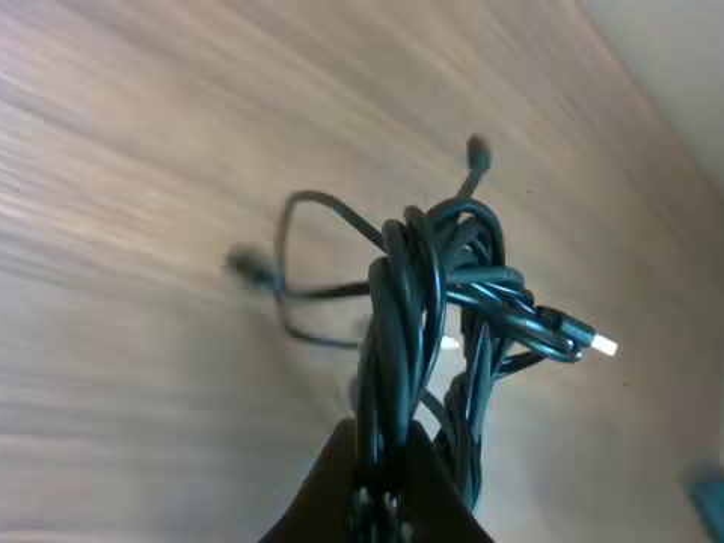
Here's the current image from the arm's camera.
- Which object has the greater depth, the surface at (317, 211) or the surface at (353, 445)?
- The surface at (317, 211) is the more distant one.
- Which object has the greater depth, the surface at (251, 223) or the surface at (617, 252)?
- The surface at (617, 252) is the more distant one.
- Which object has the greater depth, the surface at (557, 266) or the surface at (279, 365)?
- The surface at (557, 266) is the more distant one.
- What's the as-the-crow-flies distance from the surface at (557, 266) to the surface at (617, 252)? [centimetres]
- Somewhere around 12.5 centimetres.
